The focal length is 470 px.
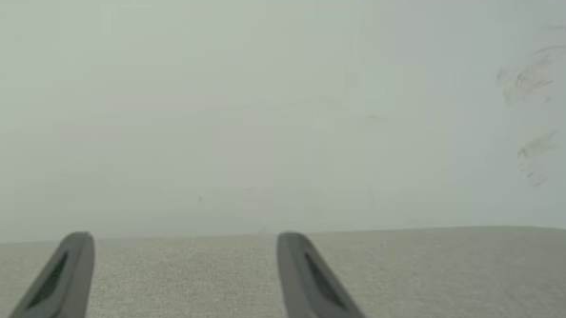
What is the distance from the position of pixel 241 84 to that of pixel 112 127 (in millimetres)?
186

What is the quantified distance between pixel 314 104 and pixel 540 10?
0.920 feet

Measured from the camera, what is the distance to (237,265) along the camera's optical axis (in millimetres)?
412

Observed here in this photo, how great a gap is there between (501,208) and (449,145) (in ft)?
0.41

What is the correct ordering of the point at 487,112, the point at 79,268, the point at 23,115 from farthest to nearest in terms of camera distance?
the point at 487,112
the point at 23,115
the point at 79,268

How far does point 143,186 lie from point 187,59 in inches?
7.42

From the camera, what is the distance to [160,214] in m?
0.67

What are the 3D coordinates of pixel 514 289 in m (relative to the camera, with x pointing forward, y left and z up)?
(0.389, -0.176, -0.102)

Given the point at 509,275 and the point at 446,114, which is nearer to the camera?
the point at 509,275

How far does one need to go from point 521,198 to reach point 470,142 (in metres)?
0.12

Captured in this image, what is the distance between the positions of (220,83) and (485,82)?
0.33 meters

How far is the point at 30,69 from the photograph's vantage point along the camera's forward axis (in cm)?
59.3

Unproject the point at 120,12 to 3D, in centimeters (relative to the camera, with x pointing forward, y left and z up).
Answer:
(58.9, 20.6, 18.8)

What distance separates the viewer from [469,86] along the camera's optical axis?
65.9 centimetres

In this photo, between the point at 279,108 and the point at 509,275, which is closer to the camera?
the point at 509,275

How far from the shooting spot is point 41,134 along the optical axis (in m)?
0.62

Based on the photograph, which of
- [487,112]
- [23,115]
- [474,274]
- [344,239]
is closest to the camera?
[474,274]

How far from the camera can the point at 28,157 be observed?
0.62 metres

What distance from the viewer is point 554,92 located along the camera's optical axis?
67.3 centimetres

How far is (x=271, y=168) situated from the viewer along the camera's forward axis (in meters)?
0.67

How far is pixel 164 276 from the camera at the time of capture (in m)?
0.39

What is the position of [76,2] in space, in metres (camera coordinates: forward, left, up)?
(0.579, 0.261, 0.203)

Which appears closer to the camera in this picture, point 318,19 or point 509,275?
point 509,275
